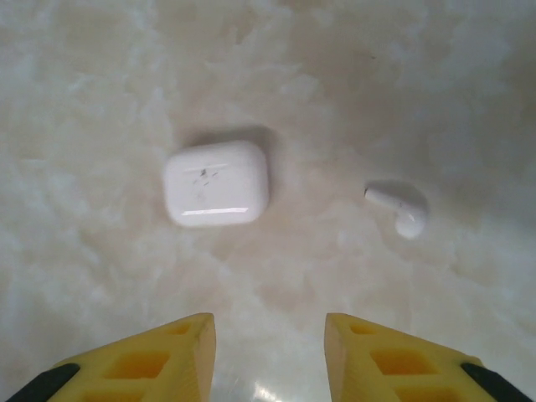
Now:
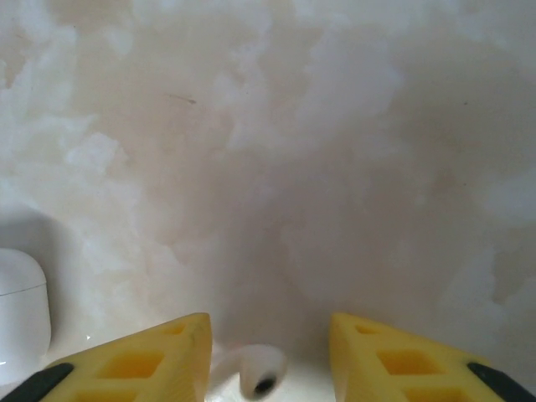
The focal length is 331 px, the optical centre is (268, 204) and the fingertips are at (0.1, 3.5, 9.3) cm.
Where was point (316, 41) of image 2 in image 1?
[458, 25]
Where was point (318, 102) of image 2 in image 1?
[456, 61]
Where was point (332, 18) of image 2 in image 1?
[469, 11]
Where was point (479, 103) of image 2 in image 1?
out of view
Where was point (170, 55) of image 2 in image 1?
[359, 28]
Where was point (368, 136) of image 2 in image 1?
[487, 81]
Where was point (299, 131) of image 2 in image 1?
[443, 77]
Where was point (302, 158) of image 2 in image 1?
[444, 93]
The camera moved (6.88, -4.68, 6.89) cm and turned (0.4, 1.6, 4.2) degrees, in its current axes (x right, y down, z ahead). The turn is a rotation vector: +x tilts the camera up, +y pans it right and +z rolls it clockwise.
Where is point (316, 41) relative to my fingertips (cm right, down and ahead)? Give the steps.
In image 1: (458, 25)
Lens distortion: small
Without the rotation = (458, 25) rotated by (-0.4, -1.6, -4.2) degrees = (432, 18)
Disparity in x = 432 - 316 = 116 px
Pixels from centre = 432 - 268 = 164 px
Depth = (focal length · move right - pixels from centre · move ahead) / disparity = (331 · 6.88 - 164 · 6.89) / 116 = (2277.28 - 1129.96) / 116 = 1147.32 / 116 = 9.9 cm
Right of the camera = (x - centre x) · depth / focal length = (316 - 268) · 9.9 / 331 = 1.4 cm
Down from the camera = (y - centre y) · depth / focal length = (41 - 204) · 9.9 / 331 = -4.9 cm
From the fingertips = (right, down, depth) - fingertips = (1.4, -4.9, 9.9) - (0.1, 3.5, 9.3) = (1.3, -8.4, 0.6) cm
Between the fingers? no
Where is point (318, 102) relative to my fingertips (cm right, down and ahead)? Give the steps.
In image 1: (456, 61)
Lens distortion: small
Without the rotation = (456, 61) rotated by (-0.4, -1.6, -4.2) degrees = (433, 53)
Disparity in x = 433 - 318 = 115 px
Pixels from centre = 433 - 268 = 165 px
Depth = (focal length · move right - pixels from centre · move ahead) / disparity = (331 · 6.88 - 165 · 6.89) / 115 = (2277.28 - 1136.85) / 115 = 1140.43 / 115 = 9.9 cm
Right of the camera = (x - centre x) · depth / focal length = (318 - 268) · 9.9 / 331 = 1.5 cm
Down from the camera = (y - centre y) · depth / focal length = (102 - 204) · 9.9 / 331 = -3.1 cm
From the fingertips = (right, down, depth) - fingertips = (1.5, -3.1, 9.9) - (0.1, 3.5, 9.3) = (1.4, -6.6, 0.6) cm
Between the fingers? no
